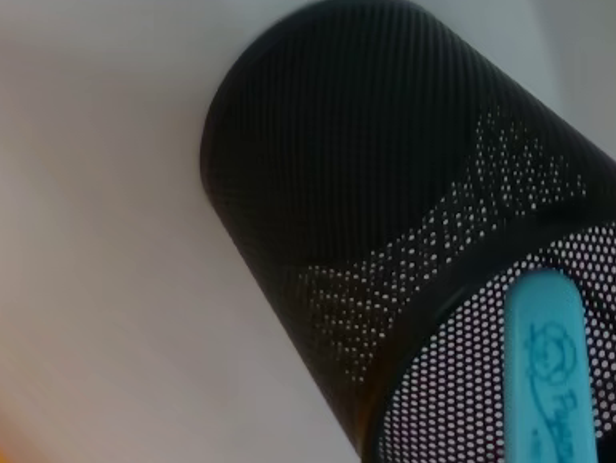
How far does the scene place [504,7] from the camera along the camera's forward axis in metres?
0.26

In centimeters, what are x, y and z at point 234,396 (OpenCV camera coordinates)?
(-2.3, 5.1, 30.3)

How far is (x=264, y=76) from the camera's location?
229mm

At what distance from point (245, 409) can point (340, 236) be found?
132 mm

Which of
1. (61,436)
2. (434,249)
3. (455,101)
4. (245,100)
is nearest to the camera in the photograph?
(434,249)

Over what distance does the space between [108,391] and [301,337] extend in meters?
0.10

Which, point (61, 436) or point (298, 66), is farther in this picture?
point (61, 436)

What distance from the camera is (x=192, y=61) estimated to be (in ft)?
0.76

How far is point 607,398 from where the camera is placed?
0.22m

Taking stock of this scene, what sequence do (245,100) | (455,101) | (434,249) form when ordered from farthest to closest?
(245,100)
(455,101)
(434,249)

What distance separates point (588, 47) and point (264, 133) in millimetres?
112

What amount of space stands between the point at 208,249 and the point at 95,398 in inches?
2.19

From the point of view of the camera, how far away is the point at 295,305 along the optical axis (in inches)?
8.04

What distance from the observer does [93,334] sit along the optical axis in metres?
0.27

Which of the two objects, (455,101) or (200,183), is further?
(200,183)

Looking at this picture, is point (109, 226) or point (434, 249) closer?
point (434, 249)

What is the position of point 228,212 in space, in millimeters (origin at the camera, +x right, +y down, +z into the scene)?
(-20, -5, 239)

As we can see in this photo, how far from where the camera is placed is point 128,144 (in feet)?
0.78

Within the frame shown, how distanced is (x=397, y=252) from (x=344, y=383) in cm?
2.7

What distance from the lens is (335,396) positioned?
18.7cm

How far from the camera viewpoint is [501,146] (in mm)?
184

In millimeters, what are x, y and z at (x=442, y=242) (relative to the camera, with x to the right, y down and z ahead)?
(24, 2, 170)

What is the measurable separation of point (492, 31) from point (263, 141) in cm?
8.1
